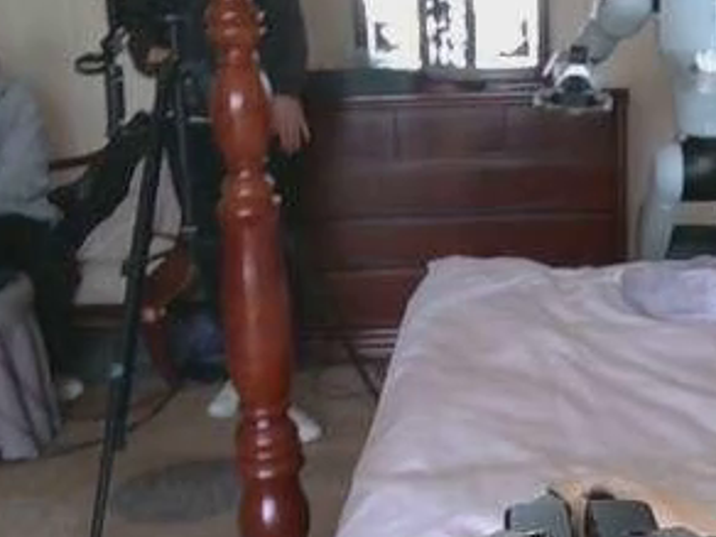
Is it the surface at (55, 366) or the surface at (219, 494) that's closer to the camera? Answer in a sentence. The surface at (219, 494) is the nearer one.
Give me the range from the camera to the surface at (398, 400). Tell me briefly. Maybe 1.14 m.
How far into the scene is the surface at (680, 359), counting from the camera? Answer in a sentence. It's roughly 1.21 m from the lens.
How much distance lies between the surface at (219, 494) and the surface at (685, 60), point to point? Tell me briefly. Looks like 1.47 m.
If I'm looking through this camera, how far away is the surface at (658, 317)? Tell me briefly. Estimated at 1.38 m.
